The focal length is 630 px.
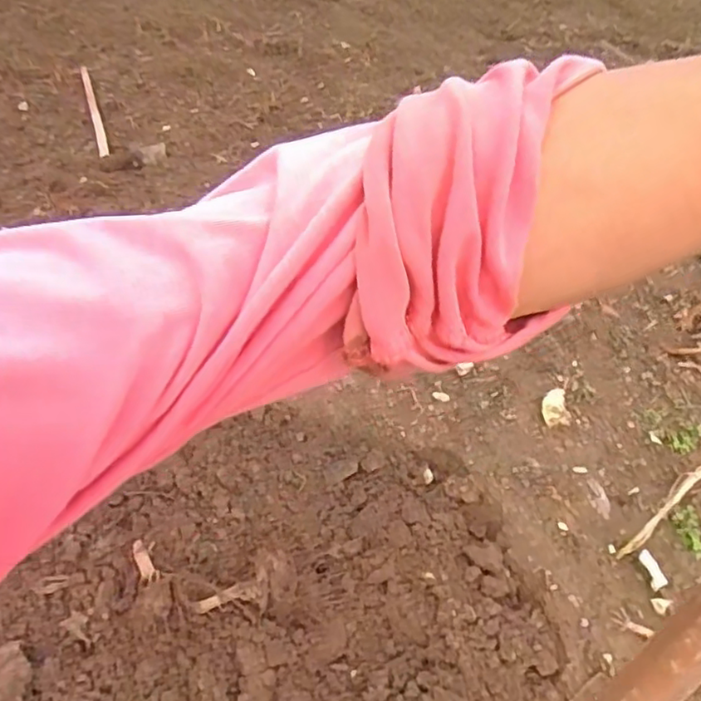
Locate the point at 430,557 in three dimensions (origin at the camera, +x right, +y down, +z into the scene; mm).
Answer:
(170, 439, 1335)

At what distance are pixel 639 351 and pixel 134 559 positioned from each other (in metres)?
1.498

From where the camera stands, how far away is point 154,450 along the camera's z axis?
0.597 ft

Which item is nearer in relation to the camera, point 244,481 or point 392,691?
point 392,691

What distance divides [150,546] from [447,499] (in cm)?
66.7

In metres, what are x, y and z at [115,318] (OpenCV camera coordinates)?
(-0.063, -0.009, 0.170)

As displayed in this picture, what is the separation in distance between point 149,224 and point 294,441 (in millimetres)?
1484

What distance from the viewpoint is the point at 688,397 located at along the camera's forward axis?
1742 mm

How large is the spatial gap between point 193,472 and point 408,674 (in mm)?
642

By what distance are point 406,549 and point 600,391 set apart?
788 millimetres

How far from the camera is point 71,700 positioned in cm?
117.4

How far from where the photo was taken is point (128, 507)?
1442mm

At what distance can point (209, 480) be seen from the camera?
1455 mm

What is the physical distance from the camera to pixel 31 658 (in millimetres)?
1215

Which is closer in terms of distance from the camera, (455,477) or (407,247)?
(407,247)

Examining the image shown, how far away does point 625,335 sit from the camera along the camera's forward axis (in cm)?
192.4

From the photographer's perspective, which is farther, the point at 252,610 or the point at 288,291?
the point at 252,610

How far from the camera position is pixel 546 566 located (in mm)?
1360

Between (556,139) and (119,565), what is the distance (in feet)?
4.463

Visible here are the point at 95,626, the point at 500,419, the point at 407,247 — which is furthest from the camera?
the point at 500,419

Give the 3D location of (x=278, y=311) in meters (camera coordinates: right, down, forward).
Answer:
(-0.021, -0.011, 0.182)

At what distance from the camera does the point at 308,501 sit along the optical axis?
145.1 cm

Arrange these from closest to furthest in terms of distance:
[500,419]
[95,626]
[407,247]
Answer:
[407,247] < [95,626] < [500,419]
